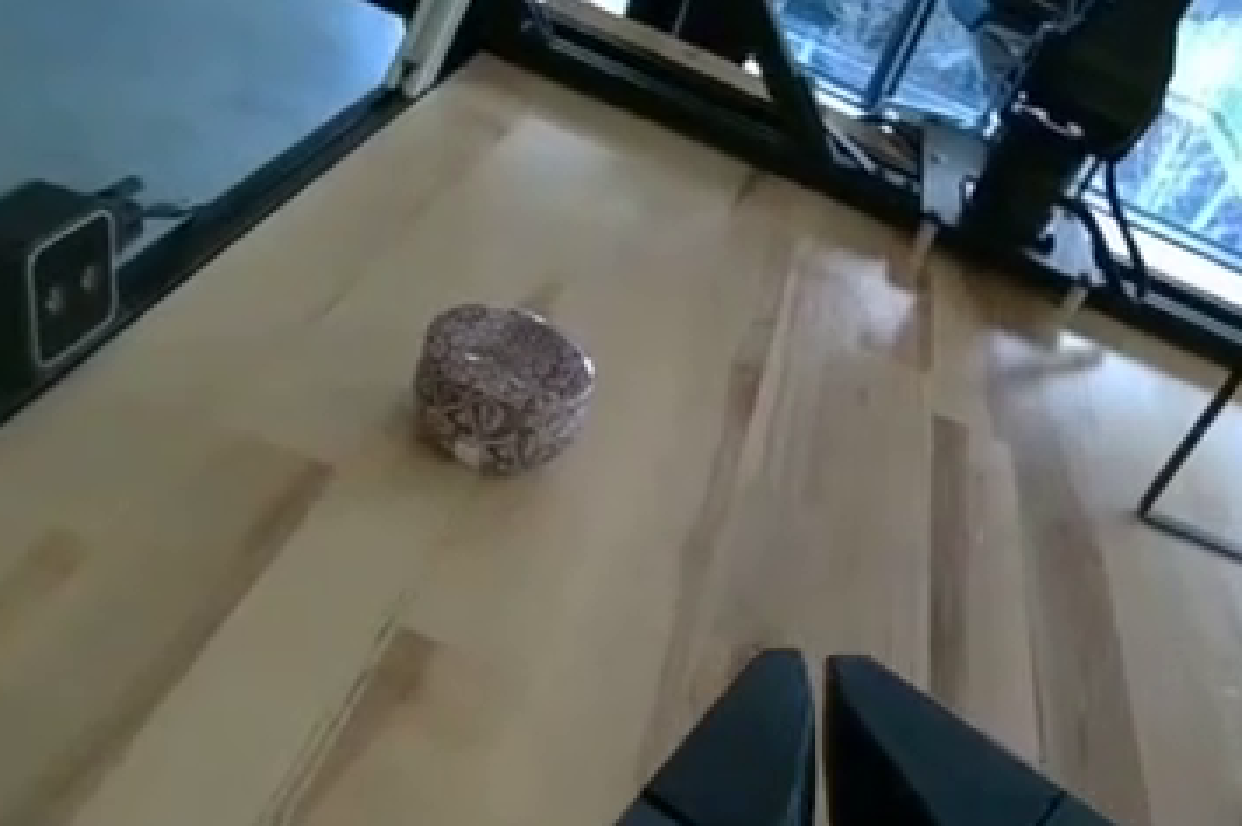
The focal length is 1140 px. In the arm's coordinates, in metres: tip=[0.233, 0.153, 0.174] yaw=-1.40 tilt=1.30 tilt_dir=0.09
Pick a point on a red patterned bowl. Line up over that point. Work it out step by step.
Red patterned bowl: at (505, 372)
Where the gripper would land: below the picture
Gap right in the picture ~ -0.048 m
Gap up in the picture ~ 0.278 m
Picture right, in the arm's axes = (cos(yaw), sin(yaw)) = (cos(-1.40), sin(-1.40)) = (0.170, -0.985)
Picture up, in the arm's axes = (-sin(yaw), cos(yaw)) = (0.985, 0.170)
Move = gap right * picture right + gap up * picture up = -0.048 * (0.170, -0.985) + 0.278 * (0.985, 0.170) = (0.266, 0.095) m
New position = tip + move = (0.233, 0.153) + (0.266, 0.095) = (0.499, 0.248) m
Distance to move = sqrt(0.266**2 + 0.095**2) = 0.282 m
Lined up before moving (within 0.02 m)? 0.282 >= 0.02, so no
